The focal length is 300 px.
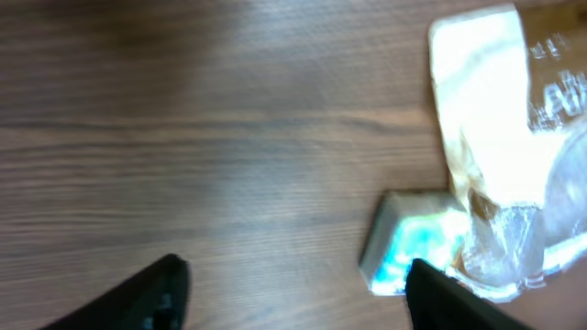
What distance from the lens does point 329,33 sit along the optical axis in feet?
0.457

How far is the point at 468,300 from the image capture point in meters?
0.067

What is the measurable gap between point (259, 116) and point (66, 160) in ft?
0.318

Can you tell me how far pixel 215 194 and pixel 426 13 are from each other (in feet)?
0.476

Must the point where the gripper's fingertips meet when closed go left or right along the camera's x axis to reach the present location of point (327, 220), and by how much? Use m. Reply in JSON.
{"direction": "right", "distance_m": 0.023}

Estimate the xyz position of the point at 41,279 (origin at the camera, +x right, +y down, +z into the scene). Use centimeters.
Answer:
(-15.2, 6.8, 17.8)

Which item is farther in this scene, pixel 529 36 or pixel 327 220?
pixel 327 220

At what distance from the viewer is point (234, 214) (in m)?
0.182

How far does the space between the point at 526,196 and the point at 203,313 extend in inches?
9.13

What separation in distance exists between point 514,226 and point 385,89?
0.407ft

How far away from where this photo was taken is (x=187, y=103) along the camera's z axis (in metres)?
0.143

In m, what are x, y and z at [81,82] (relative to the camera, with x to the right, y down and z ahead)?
(-0.093, -0.037, 0.129)

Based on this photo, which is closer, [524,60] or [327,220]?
[524,60]

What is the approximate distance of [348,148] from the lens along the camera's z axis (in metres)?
0.174

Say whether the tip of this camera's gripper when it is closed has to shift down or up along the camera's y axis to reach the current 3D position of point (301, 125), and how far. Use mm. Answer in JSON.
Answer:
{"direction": "up", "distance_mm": 55}

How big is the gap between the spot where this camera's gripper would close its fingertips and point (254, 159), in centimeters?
8.2

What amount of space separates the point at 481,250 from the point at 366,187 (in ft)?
0.301

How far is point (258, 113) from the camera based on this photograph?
5.99 inches

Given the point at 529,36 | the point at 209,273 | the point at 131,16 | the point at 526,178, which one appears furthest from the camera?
the point at 209,273

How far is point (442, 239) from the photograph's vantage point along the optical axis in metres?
0.189

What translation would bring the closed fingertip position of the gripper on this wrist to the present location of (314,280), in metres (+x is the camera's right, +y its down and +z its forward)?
(0.016, 0.054, 0.134)

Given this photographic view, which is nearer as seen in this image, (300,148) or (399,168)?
(300,148)

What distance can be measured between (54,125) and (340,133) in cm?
14.0

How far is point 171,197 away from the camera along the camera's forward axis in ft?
0.549

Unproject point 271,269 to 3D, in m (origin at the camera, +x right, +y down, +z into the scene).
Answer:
(-0.017, 0.074, 0.213)

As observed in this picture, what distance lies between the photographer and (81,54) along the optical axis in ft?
0.406

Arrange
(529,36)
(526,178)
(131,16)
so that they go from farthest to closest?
(526,178) → (529,36) → (131,16)
